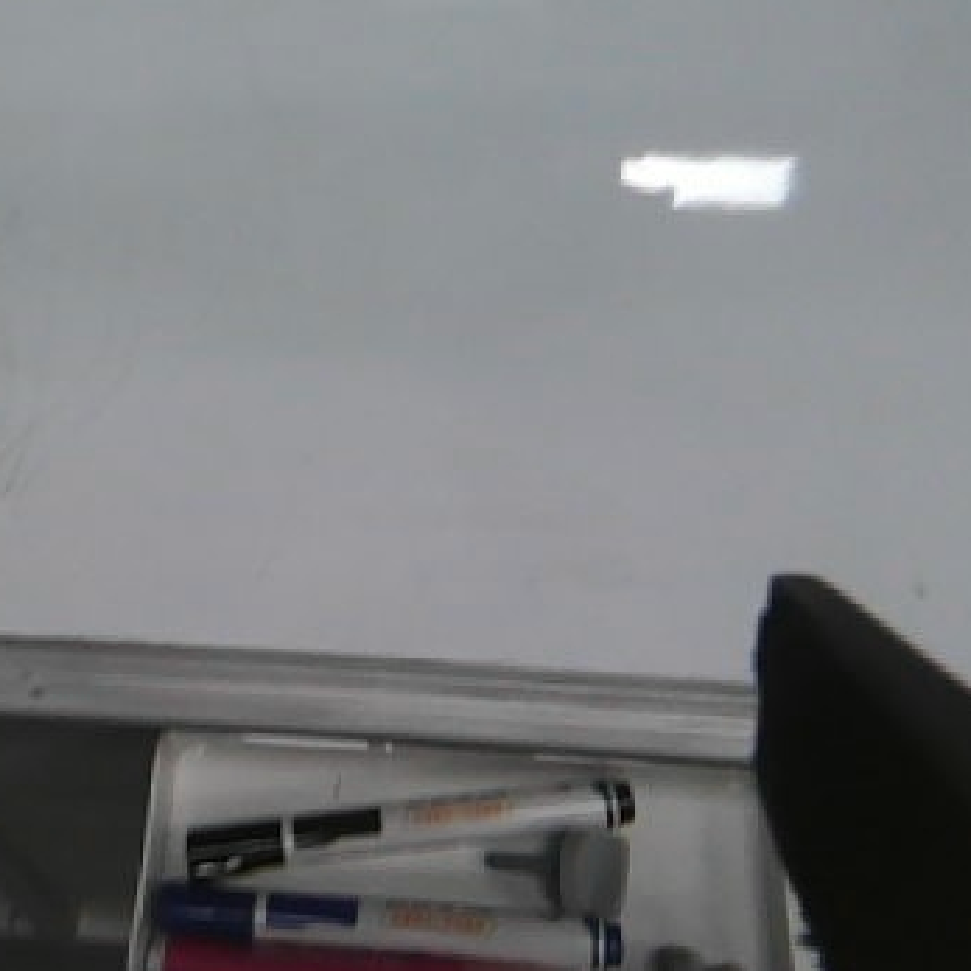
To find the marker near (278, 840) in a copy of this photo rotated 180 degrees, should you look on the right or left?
right
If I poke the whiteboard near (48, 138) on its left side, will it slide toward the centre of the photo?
yes
